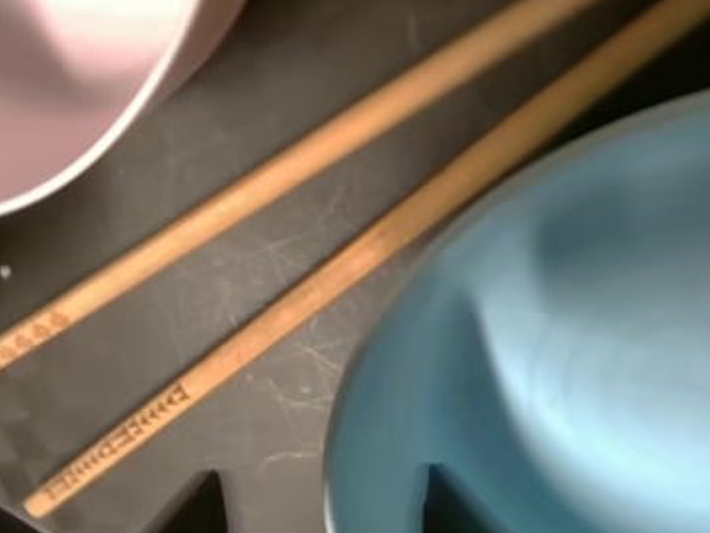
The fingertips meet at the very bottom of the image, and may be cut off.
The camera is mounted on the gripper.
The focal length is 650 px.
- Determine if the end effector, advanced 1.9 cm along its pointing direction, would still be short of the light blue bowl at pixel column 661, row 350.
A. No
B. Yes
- B. Yes
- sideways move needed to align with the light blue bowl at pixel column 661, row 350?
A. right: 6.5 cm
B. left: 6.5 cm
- A. right: 6.5 cm
